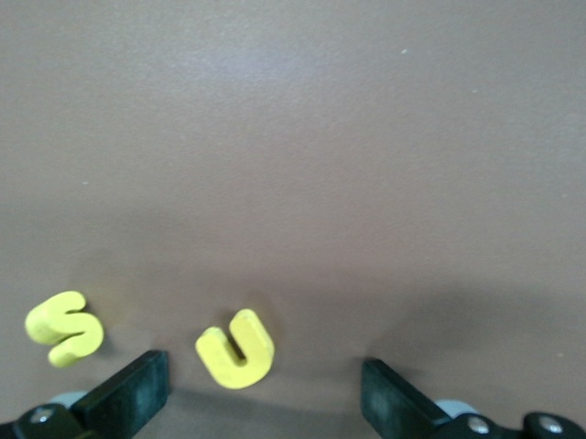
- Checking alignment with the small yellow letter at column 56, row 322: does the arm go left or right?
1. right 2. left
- 2
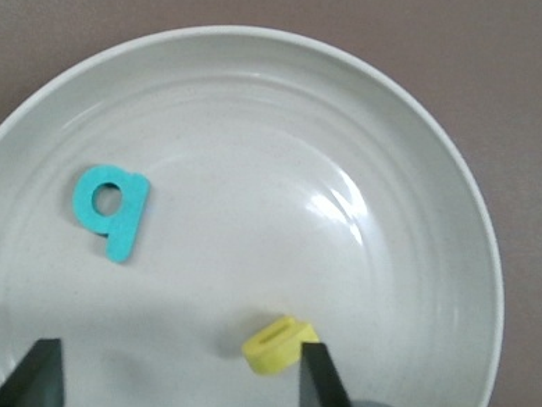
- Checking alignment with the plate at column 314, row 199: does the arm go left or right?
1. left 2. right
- 2
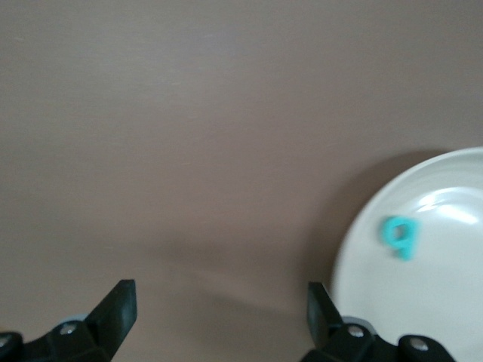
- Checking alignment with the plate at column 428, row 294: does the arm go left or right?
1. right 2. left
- 1
